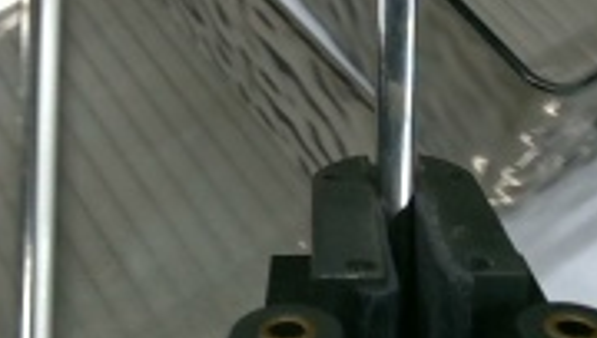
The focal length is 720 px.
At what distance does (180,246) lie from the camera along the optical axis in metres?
0.243

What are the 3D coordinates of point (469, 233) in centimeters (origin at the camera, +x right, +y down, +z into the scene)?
(2.0, 0.8, 8.4)

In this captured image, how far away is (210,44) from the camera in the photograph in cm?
26.8

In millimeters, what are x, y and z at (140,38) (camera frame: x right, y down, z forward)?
(-62, -52, 287)

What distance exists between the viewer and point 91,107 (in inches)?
10.68

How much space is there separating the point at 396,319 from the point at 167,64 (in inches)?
8.62

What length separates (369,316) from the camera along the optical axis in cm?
7.6

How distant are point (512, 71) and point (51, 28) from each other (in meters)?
0.184

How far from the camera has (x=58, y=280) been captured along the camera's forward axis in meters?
0.238

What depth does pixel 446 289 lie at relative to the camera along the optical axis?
7.7cm

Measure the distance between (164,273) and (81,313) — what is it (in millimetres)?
28

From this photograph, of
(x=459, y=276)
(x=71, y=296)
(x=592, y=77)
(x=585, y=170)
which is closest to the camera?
(x=459, y=276)

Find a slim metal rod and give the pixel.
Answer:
(393, 18)

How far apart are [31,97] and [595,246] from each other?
0.209 meters

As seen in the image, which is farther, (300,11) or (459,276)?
(300,11)

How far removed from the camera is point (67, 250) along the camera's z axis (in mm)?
243

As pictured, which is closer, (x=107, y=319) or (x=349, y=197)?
(x=349, y=197)

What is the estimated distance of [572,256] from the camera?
239 millimetres
